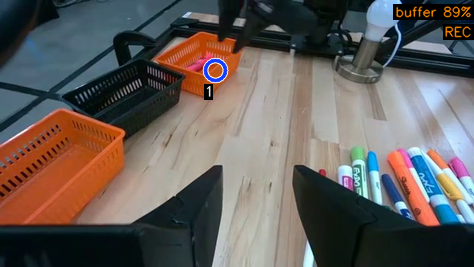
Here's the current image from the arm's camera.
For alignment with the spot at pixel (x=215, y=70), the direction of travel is left.
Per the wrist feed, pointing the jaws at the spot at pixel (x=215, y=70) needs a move up.
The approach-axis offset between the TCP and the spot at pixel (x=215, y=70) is 0.347 metres.
